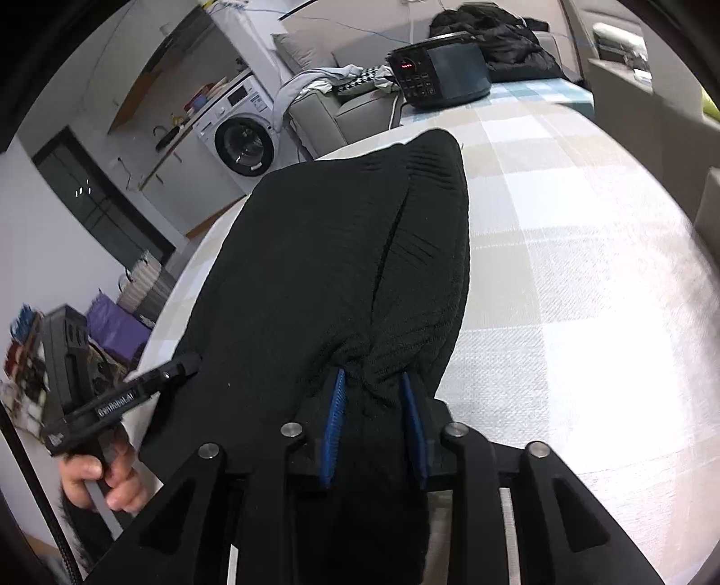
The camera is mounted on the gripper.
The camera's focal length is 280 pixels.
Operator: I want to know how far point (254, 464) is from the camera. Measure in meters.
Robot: approx. 0.063 meters
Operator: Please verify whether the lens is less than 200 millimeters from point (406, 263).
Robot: yes
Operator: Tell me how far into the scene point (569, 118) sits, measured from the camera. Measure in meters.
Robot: approx. 0.208 meters
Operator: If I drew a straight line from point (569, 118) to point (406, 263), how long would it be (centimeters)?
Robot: approx. 31.1 centimeters
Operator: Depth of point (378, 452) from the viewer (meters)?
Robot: approx. 0.106 meters
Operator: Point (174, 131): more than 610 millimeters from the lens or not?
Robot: yes
